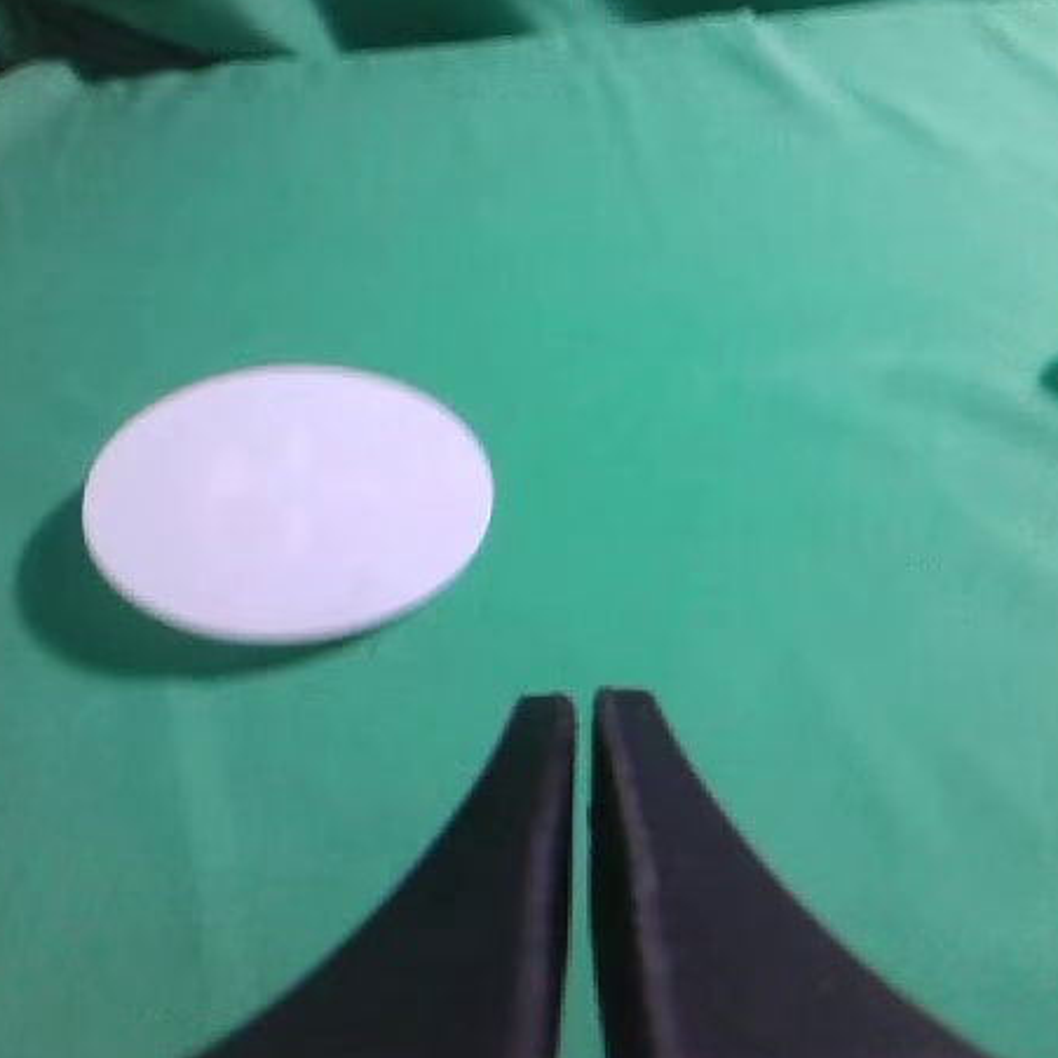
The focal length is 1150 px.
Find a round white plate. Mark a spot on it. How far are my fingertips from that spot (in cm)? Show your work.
Where the fingertips would meet: at (589, 779), depth ≈ 12.0 cm
Round white plate: at (294, 503), depth ≈ 34.0 cm
Ahead = object depth - fingertip depth = 34.0 - 12.0 = 22.0 cm
Right of the fingertips ≈ -8.3 cm
Down from the fingertips ≈ -2.4 cm
Total distance = √(ahead² + right² + down²) = √(22.0² + (-8.3)² + (-2.4)²) = 23.6 cm
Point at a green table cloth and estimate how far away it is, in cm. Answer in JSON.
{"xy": [742, 280], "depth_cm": 44.5}
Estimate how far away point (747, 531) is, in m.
0.335
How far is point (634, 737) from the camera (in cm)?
10.4
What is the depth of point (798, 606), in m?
0.311
